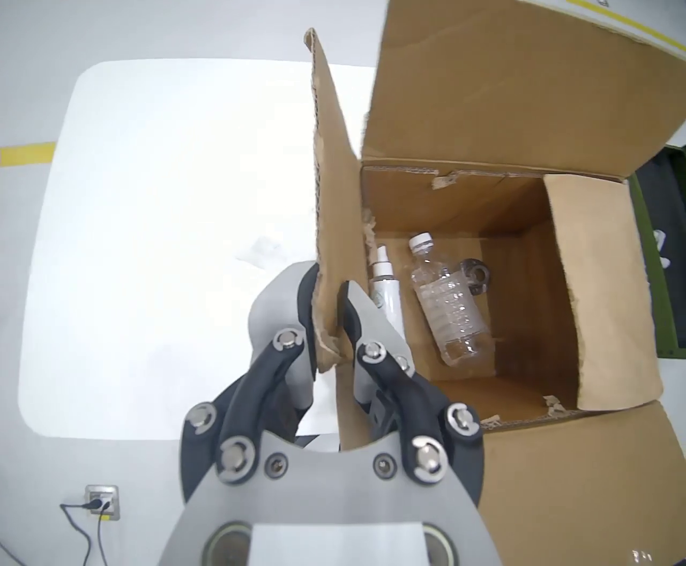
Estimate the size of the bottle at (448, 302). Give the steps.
True span ≈ 21.9 cm
Endpoints: (421, 234), (477, 374)
Apparent span = √((477 - 421)² + (374 - 234)²) = 151 px
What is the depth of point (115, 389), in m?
0.320
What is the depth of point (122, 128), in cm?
37.6
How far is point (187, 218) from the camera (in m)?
0.365
